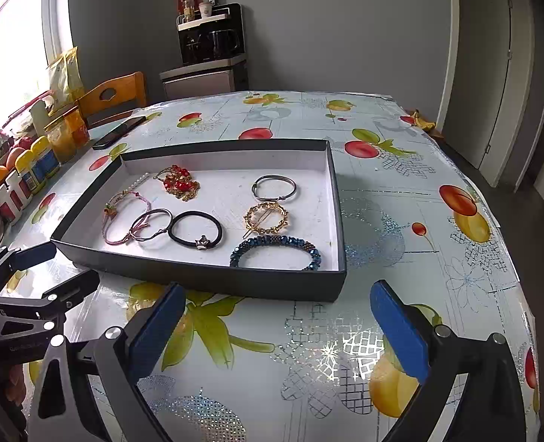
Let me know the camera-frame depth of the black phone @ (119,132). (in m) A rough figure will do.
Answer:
Close to 0.45 m.
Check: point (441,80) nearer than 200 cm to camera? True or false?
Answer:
True.
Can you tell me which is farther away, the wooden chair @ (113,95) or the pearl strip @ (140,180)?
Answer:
That would be the wooden chair.
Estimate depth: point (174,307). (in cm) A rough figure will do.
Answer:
Depth: 10 cm.
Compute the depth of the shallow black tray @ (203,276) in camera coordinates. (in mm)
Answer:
Depth: 146 mm.
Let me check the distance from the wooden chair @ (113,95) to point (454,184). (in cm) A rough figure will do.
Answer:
105 cm
